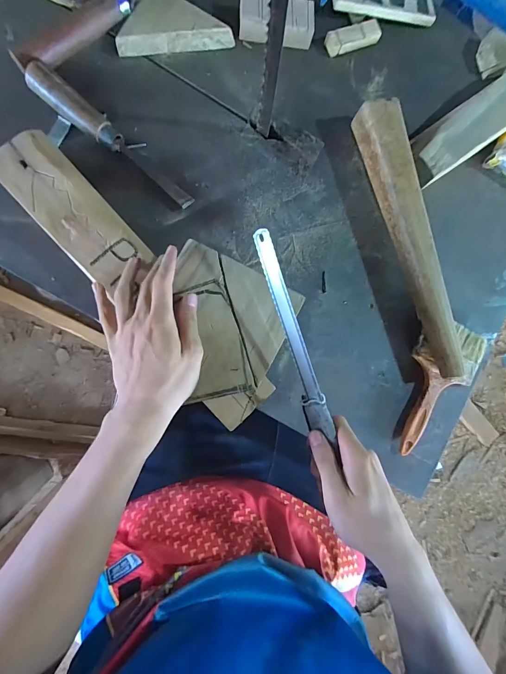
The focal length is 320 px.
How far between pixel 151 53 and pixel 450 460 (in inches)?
58.92

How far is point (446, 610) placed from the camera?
0.927 ft

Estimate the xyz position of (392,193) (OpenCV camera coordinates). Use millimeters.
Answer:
(176, -181, 408)

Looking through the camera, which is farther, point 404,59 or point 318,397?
point 404,59

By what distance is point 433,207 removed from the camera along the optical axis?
0.473 metres

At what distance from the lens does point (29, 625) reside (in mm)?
245

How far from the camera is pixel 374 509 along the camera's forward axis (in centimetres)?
29.1

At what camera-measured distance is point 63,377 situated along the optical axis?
1.061 m

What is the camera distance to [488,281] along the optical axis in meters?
0.464

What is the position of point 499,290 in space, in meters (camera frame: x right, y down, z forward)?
(0.350, -0.066, 0.459)

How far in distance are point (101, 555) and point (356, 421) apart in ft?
1.034

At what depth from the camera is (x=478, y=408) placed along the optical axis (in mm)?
1297

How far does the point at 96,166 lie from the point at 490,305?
55.2cm

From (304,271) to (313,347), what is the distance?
100mm

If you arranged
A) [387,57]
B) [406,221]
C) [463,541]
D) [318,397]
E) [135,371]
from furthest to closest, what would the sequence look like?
[463,541]
[387,57]
[406,221]
[318,397]
[135,371]

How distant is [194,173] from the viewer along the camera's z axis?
0.408m

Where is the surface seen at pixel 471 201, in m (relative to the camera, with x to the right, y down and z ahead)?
(0.319, -0.199, 0.473)

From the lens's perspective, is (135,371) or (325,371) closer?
(135,371)

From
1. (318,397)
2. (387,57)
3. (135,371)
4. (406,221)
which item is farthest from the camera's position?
(387,57)

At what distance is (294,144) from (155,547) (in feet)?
1.717

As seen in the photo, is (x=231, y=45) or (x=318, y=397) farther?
(x=231, y=45)

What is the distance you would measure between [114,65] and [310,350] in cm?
43.8

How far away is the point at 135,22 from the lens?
394mm
